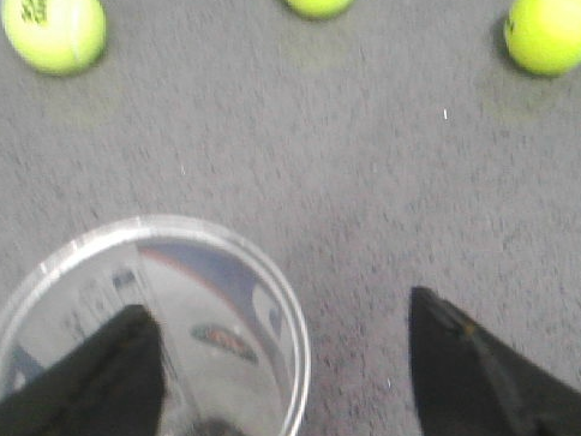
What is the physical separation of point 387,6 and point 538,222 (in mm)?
216

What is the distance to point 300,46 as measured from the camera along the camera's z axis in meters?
0.462

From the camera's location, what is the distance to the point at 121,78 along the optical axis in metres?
0.440

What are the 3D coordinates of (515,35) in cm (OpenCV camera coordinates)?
(16.6, -13.5, 43.6)

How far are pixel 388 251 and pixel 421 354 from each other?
0.270m

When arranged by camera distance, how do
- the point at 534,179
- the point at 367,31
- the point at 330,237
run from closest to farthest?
the point at 330,237
the point at 534,179
the point at 367,31

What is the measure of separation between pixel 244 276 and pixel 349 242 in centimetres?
22.0

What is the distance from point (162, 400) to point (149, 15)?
0.415 m

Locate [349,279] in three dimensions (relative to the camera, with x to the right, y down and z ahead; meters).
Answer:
(0.038, 0.039, 0.373)

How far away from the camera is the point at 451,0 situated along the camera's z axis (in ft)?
1.613

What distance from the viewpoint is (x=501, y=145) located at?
1.397 feet

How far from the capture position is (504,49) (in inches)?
18.45

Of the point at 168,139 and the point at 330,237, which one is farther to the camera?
the point at 168,139

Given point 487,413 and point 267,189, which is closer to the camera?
point 487,413

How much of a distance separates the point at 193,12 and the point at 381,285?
26.8cm

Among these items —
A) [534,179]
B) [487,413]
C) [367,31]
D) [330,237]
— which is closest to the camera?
[487,413]

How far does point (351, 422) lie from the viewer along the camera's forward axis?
333 mm

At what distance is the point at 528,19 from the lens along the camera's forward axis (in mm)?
423

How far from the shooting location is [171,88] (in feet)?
1.438

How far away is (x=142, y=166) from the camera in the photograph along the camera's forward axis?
406 mm

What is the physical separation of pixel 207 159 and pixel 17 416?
34.1 centimetres

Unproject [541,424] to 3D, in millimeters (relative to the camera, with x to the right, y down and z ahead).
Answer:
(31, 26, 75)
